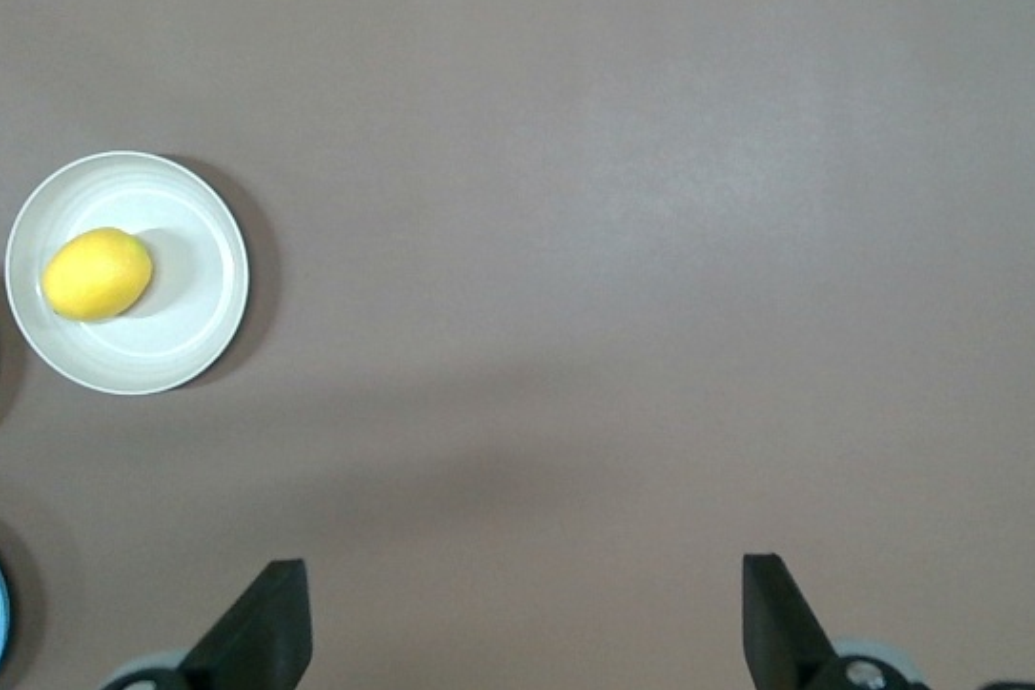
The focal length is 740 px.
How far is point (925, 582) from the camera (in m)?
0.629
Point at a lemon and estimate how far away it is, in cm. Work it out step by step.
Location: (96, 277)
Edge pixels: (60, 313), (134, 239)
Apparent size = sqrt((134 - 60)**2 + (313 - 239)**2) = 105 px
Physical size ~ 7.7 cm
Distance = focal length * physical size / apparent size = 740 * 7.7 / 105 = 54.3 cm
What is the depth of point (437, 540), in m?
0.629
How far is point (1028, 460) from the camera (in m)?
0.623
